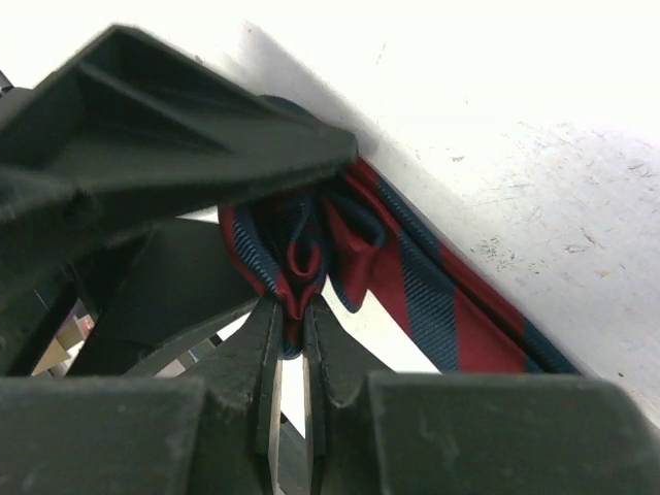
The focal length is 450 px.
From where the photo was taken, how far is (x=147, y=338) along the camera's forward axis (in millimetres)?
149

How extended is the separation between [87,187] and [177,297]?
0.072 m

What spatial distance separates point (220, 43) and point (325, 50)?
0.179 ft

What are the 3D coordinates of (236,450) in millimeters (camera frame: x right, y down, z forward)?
(-10, 22, 49)

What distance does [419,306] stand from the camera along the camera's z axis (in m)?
0.154

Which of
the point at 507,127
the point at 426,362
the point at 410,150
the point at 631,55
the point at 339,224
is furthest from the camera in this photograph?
the point at 426,362

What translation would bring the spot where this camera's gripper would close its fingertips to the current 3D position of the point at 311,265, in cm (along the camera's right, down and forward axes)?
(0.6, -1.2, 0.0)

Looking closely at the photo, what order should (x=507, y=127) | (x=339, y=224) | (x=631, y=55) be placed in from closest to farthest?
(x=631, y=55)
(x=507, y=127)
(x=339, y=224)

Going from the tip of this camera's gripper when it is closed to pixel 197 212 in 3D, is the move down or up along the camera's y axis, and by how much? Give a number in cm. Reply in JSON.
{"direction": "up", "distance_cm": 2.7}

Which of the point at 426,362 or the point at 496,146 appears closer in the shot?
the point at 496,146

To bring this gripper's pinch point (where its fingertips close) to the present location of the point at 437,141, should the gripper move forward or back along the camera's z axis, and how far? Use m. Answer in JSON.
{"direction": "back", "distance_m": 0.023}

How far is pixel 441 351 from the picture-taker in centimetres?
15.4

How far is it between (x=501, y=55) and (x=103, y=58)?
106 millimetres

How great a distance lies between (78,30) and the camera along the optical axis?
0.249 meters

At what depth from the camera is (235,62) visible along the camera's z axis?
0.548 ft

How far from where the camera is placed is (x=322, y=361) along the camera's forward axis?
88 millimetres

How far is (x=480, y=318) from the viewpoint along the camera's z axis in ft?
0.461

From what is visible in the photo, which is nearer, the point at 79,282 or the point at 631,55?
the point at 631,55

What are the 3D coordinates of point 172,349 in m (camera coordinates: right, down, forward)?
(-0.055, 0.036, 0.154)

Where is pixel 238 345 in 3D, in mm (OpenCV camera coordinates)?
(-20, 21, 95)

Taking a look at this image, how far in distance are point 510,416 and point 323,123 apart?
4.71 inches

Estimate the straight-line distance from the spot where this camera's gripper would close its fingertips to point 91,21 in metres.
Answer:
0.201

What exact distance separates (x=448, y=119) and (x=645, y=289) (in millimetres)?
62

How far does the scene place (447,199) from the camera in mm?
134

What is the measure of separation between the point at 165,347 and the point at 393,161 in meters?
0.097

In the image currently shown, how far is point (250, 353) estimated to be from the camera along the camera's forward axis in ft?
0.299

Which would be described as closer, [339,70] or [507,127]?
[507,127]
